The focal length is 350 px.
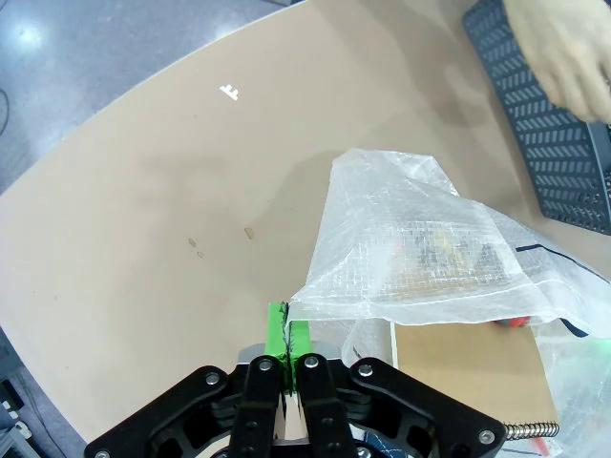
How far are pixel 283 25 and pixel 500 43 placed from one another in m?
0.222

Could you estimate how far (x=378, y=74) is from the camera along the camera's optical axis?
320 mm

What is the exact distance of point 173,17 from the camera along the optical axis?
1.038 m

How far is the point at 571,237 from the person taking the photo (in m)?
0.369

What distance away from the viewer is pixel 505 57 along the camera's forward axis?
27.6cm

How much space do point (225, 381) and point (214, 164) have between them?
0.259 metres

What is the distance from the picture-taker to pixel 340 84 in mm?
319

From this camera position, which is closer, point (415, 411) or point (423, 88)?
point (415, 411)

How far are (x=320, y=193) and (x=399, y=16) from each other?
0.213 meters

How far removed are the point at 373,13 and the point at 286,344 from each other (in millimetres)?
339

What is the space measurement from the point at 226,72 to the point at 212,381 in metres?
0.297

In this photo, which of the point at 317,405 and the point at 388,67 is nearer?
the point at 317,405

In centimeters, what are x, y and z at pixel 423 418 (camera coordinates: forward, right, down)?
(8.1, 3.2, 5.0)

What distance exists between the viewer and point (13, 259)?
314 millimetres

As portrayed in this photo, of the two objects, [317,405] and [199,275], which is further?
[199,275]

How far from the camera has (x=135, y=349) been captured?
34.4 cm

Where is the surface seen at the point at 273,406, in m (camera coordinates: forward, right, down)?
(0.083, -0.008, 0.046)

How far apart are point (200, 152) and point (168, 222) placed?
3.04 inches

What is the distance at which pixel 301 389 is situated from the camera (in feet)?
0.299

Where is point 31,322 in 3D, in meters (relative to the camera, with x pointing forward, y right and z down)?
(0.328, -0.344, 0.113)

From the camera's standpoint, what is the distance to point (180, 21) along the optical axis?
3.423 ft
